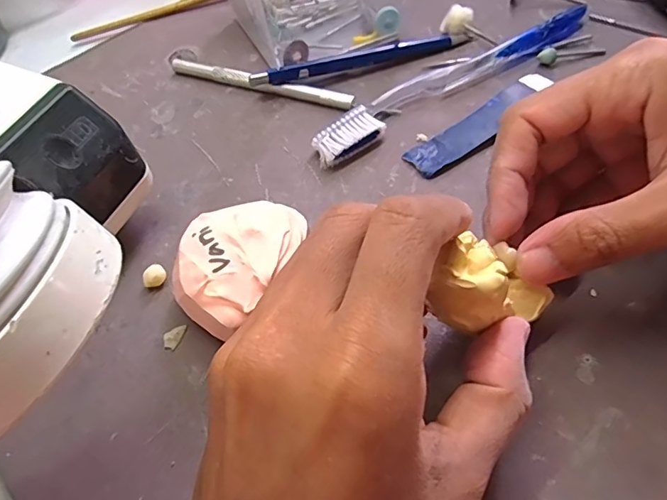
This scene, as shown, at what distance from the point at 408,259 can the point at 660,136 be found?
110 mm

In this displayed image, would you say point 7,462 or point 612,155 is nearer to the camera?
point 7,462

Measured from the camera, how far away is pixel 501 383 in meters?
0.145

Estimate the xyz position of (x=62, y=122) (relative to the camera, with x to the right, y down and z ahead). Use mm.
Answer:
(-104, -49, 185)

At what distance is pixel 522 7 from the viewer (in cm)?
31.6

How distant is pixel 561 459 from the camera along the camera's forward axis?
6.81 inches

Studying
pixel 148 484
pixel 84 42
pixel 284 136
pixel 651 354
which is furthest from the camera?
pixel 84 42

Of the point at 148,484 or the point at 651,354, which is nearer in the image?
the point at 148,484

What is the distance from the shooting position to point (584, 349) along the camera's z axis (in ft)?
0.638

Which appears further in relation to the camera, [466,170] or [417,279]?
[466,170]

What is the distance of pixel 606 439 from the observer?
0.577 ft

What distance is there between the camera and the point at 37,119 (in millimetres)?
180

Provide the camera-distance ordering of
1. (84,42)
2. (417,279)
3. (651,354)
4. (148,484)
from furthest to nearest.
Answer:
1. (84,42)
2. (651,354)
3. (148,484)
4. (417,279)

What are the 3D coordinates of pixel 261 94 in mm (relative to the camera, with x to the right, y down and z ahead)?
(-42, -91, 283)

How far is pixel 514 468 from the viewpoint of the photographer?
0.172m

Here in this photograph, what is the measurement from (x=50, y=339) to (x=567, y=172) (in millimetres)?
196

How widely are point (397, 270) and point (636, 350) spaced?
0.135m

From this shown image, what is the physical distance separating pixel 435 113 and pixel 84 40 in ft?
0.773

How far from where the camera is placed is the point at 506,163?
0.180 m

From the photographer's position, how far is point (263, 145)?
0.857ft

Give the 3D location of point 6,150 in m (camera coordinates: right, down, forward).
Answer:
(-0.117, -0.036, 0.171)

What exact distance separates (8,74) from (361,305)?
0.185 m

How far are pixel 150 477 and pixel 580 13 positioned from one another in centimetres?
33.0
